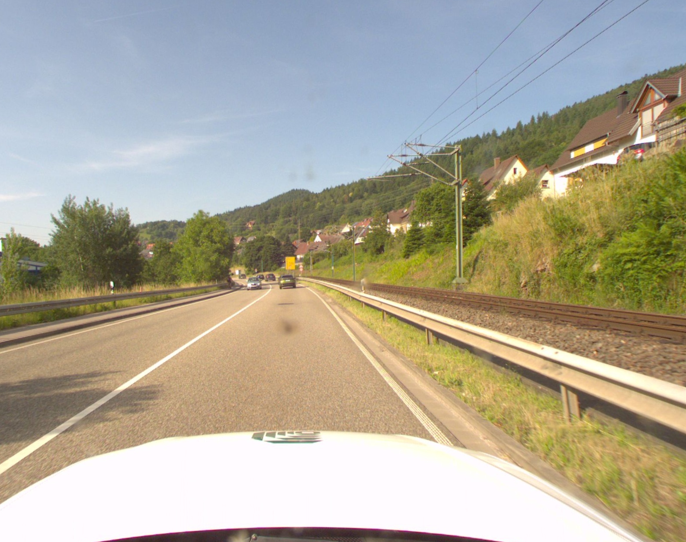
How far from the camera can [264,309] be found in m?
17.7

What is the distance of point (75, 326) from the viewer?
38.3ft

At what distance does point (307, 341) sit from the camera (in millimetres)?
9096

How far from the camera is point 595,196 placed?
1626cm

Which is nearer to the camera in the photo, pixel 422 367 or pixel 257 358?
pixel 422 367

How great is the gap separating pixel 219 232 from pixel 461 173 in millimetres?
43414

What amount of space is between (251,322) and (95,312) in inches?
302

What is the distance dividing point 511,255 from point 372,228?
5157cm

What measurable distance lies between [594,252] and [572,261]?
88 cm

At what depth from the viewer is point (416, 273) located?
4127 cm

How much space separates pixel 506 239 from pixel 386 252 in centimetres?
4009

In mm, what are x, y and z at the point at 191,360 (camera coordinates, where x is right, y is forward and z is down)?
(-2665, 6958, 1542)

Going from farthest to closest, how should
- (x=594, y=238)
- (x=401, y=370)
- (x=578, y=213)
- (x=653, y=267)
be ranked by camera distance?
(x=578, y=213), (x=594, y=238), (x=653, y=267), (x=401, y=370)

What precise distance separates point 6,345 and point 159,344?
3570mm

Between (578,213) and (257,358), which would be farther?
(578,213)

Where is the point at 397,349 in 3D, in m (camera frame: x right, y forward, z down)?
(0.93, 8.07, 1.44)

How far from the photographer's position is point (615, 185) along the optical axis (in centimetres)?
1530

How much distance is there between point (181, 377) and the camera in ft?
19.1

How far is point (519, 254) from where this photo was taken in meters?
19.0

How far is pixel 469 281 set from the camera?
24.2 metres

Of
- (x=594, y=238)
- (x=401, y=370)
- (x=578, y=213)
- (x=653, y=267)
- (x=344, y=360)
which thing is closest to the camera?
(x=401, y=370)

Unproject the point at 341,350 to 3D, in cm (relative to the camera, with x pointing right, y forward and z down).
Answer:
(-11, 807, 149)

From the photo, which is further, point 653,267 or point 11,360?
point 653,267
